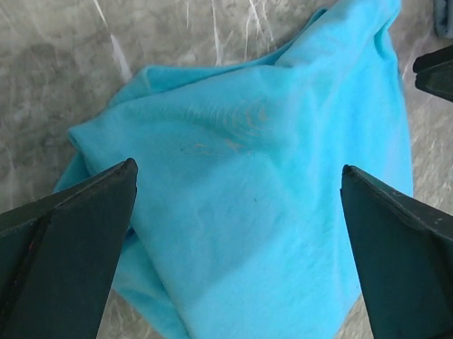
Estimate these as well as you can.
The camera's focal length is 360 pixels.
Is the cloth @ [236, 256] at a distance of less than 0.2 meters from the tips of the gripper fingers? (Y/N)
Y.

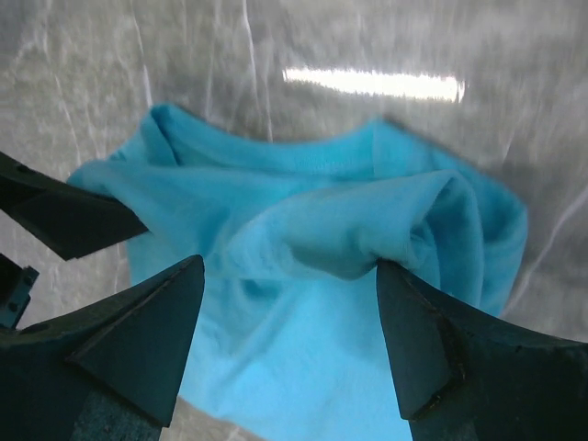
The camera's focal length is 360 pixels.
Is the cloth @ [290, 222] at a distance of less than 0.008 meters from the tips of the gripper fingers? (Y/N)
N.

